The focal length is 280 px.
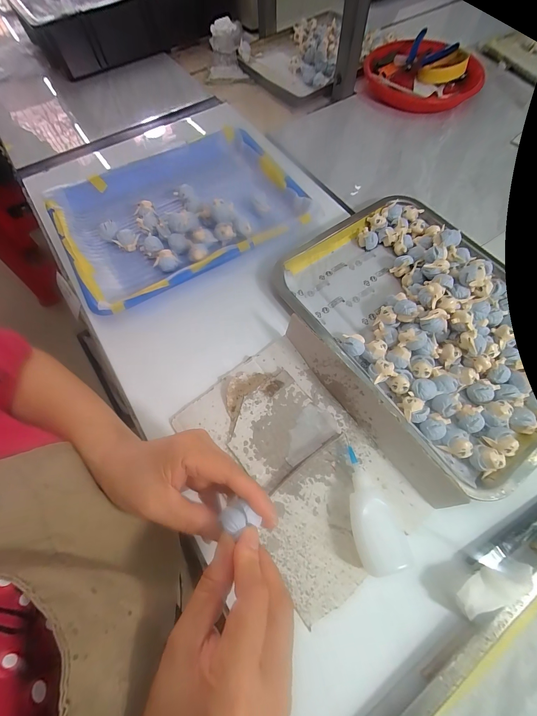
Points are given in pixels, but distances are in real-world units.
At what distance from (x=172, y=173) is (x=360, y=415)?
1.488 feet

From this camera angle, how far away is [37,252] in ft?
3.891

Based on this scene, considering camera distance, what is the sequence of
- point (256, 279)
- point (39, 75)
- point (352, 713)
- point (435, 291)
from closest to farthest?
point (352, 713) < point (435, 291) < point (256, 279) < point (39, 75)

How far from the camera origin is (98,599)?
0.157m

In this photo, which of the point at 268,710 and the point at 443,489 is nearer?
the point at 268,710

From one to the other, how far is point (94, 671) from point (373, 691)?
0.224 meters

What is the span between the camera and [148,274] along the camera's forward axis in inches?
15.27

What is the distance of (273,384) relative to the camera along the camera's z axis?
12.75 inches

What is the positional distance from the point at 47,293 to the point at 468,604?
65.51 inches

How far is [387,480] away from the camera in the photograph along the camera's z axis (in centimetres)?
28.4

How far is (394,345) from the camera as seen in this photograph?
13.01 inches

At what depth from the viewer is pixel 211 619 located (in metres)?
0.163

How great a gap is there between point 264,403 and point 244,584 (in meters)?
0.174

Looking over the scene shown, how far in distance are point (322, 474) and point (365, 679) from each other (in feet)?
0.522

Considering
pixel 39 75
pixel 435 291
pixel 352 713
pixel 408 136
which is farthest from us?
pixel 39 75

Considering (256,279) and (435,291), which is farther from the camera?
(256,279)

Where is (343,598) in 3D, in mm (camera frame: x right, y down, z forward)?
(66, 212, 250)

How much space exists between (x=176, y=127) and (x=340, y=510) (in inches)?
29.31

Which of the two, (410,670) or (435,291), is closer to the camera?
(410,670)

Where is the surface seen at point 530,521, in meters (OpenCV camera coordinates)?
(0.250, 0.156, 0.271)

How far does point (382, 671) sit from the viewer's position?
235 mm

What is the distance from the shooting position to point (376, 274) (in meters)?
0.391

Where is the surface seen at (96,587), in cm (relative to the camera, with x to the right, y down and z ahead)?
(-9.8, 13.0, 16.1)
